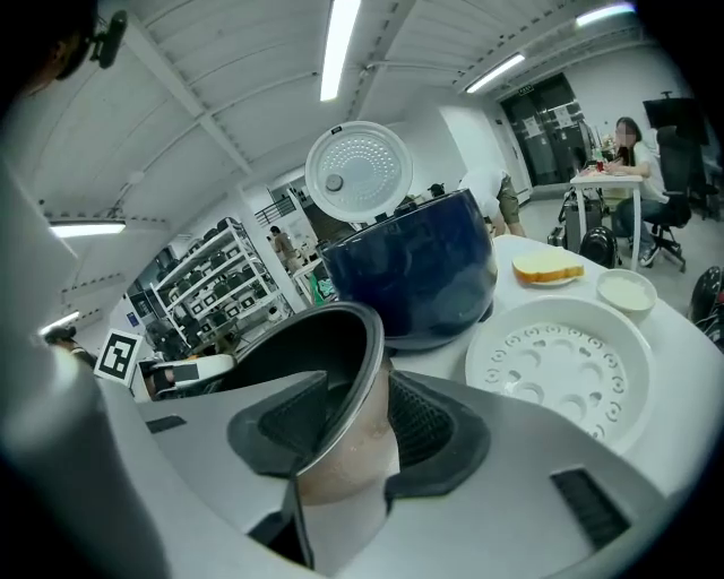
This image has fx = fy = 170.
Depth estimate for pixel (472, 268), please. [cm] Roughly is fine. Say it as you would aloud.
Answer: Nineteen centimetres.
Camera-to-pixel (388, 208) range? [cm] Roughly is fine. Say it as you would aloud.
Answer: Forty centimetres.
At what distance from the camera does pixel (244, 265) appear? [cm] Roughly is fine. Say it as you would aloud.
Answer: Two hundred forty-nine centimetres.
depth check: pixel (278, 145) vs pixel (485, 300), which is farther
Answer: Pixel (278, 145).
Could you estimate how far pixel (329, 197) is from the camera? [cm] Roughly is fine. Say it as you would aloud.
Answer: Forty-one centimetres.
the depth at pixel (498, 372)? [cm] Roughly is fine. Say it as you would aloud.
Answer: Fifteen centimetres.
